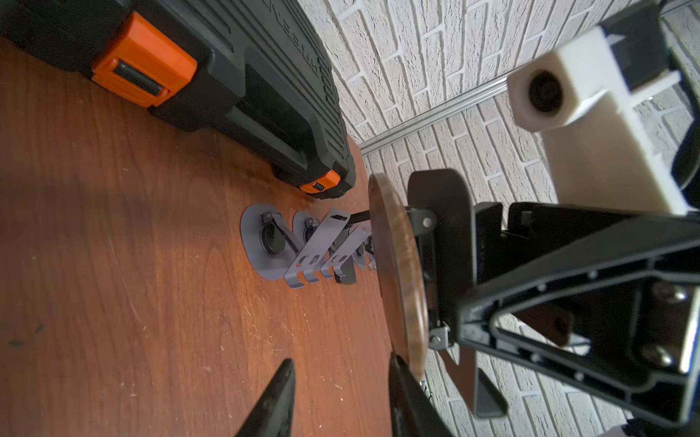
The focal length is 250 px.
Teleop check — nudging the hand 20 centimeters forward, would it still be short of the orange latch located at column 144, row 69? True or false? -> False.
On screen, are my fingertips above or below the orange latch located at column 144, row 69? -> Below.
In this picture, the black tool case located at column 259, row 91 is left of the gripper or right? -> Left.
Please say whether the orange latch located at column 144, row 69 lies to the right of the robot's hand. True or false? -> False.
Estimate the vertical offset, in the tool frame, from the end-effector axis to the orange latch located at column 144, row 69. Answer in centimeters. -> Up by 10.0 centimeters.
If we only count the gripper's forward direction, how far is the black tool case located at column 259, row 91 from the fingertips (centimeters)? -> Approx. 20.4 centimeters.
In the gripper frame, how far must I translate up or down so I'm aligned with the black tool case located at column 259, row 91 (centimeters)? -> Up by 8.9 centimeters.
